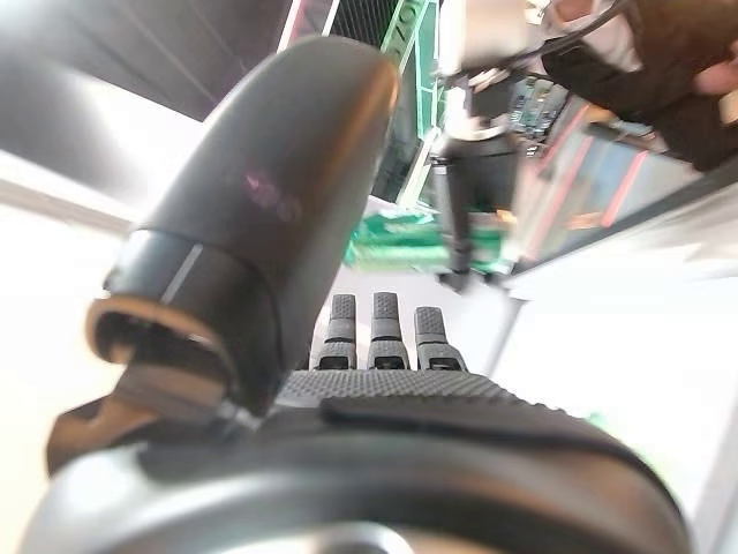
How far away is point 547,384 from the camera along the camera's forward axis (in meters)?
0.751

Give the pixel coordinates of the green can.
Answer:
[421,242]

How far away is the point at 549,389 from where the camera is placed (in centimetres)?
74.8
